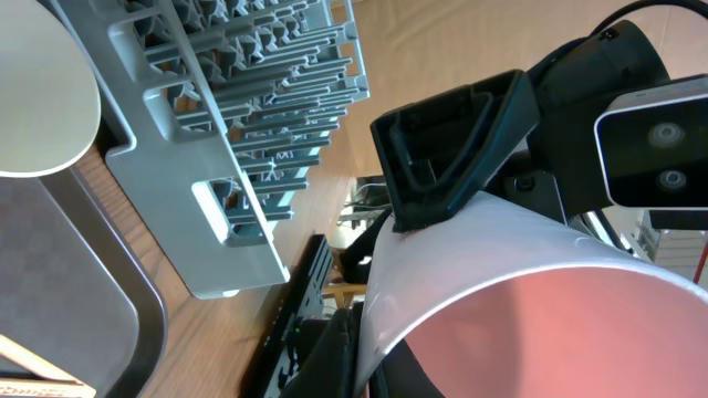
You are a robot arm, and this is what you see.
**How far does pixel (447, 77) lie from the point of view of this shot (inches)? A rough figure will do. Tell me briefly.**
Pixel (447, 77) has a depth from the camera of 33 inches.

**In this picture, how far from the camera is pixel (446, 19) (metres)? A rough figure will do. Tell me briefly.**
Pixel (446, 19) is at a depth of 0.76 metres.

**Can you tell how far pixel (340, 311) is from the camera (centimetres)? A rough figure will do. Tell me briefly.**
The range from the camera to pixel (340, 311) is 9 centimetres.

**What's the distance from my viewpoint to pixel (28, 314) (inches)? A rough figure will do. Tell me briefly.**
The camera is separated from pixel (28, 314) by 8 inches.

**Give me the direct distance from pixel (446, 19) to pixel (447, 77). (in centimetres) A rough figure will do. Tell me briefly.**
Pixel (446, 19) and pixel (447, 77) sit about 12 centimetres from each other.

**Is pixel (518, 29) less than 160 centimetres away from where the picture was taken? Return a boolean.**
True

